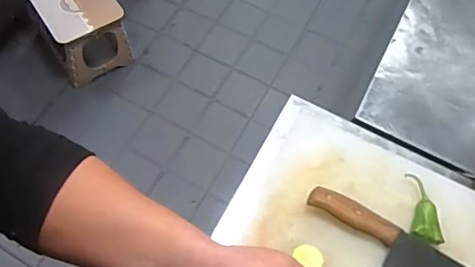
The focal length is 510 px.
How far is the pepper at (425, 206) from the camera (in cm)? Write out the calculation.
Endpoints: (413, 173), (430, 243)
Real span ~ 9.5 cm
Span in the image = sqrt((430 - 413)**2 + (243 - 173)**2) = 72 px
Depth = focal length * real span / span in the image = 510 * 9.5 / 72 = 67.3 cm
